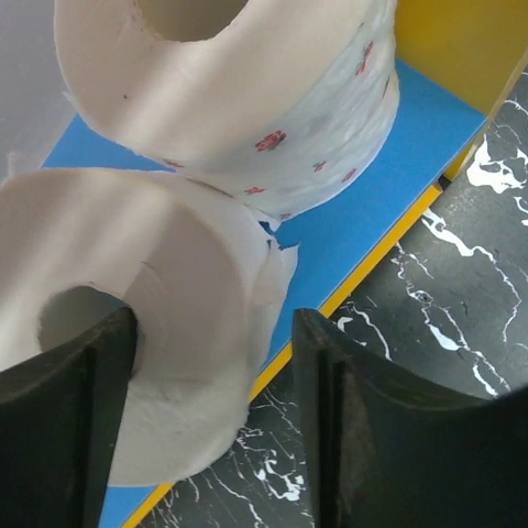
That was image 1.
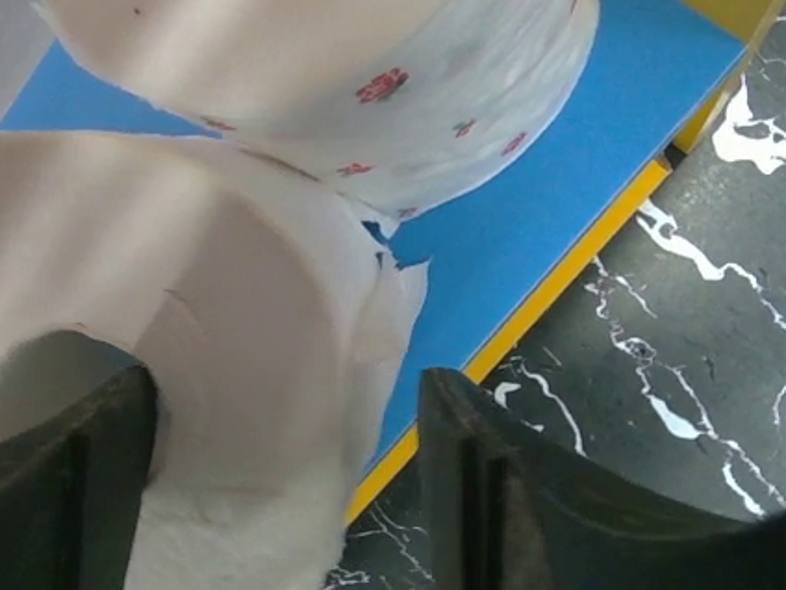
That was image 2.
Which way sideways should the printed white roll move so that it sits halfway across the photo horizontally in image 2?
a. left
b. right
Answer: b.
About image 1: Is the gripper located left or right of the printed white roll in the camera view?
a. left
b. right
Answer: b.
